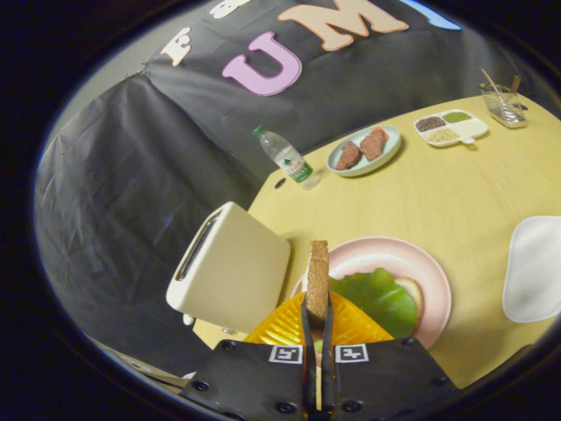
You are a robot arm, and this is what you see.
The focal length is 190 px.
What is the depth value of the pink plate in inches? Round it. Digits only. 7
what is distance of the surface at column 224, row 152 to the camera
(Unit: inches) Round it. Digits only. 38
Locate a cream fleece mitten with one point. Not in this picture.
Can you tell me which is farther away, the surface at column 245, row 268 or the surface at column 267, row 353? surface at column 245, row 268
